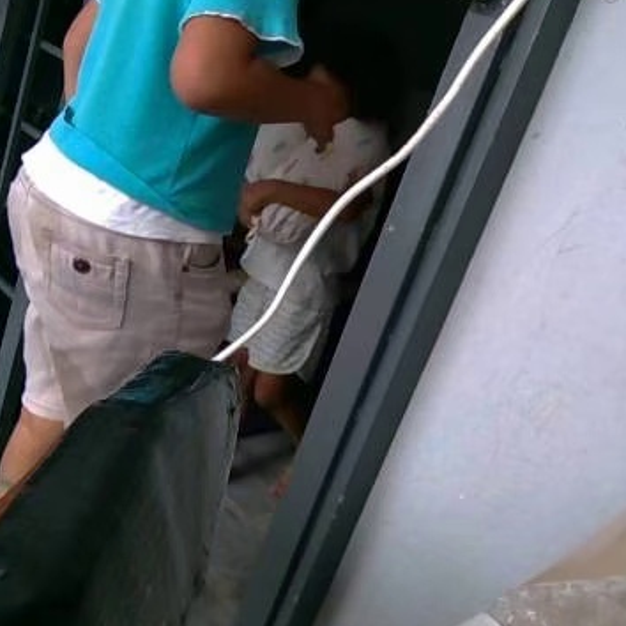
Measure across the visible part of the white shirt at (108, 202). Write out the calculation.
Actual size ~ 23.2 cm
Endpoints: (25, 154), (176, 241)
Size in pixels = sqrt((176 - 25)**2 + (241 - 154)**2) = 174 px
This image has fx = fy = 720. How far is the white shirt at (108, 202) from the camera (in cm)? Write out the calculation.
Distance from the camera = focal length * actual size / size in pixels = 720 * 23.2 / 174 = 96.0 cm
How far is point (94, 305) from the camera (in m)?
0.98
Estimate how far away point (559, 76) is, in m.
0.71
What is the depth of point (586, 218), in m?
0.69
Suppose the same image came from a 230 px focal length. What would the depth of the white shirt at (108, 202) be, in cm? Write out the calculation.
Distance from the camera = focal length * actual size / size in pixels = 230 * 23.2 / 174 = 30.7 cm
